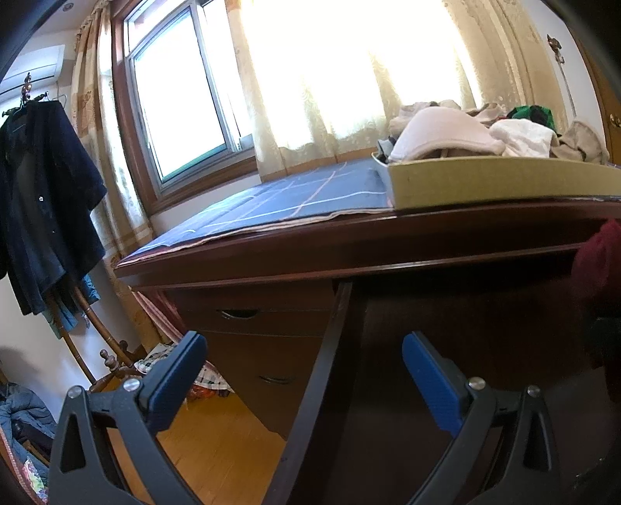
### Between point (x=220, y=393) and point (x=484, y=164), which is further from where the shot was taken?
Point (x=220, y=393), it's more distant.

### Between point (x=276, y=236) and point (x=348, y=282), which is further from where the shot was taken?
Point (x=348, y=282), it's more distant.

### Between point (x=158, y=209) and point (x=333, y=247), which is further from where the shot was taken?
Point (x=158, y=209), it's more distant.

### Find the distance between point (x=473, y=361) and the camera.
I'd estimate 17.7 centimetres.

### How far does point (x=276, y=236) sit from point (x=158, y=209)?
I get 117.5 centimetres.

